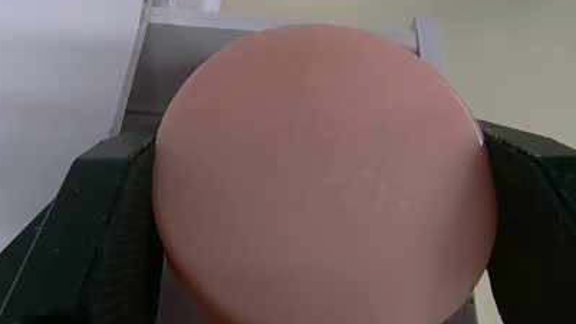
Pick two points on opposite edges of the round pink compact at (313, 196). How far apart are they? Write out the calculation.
True size: about 5.3 cm
Edge pixels: (154, 196), (493, 196)
Size in pixels = 493 - 154 = 339 px
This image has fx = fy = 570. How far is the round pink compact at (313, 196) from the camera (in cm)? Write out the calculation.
Depth = focal length * true size / size in pixels = 570 * 5.3 / 339 = 8.9 cm
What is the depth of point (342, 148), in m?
0.090
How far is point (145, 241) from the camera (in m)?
0.086
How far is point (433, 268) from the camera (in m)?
0.081
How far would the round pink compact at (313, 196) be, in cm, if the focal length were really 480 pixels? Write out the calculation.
Depth = focal length * true size / size in pixels = 480 * 5.3 / 339 = 7.5 cm
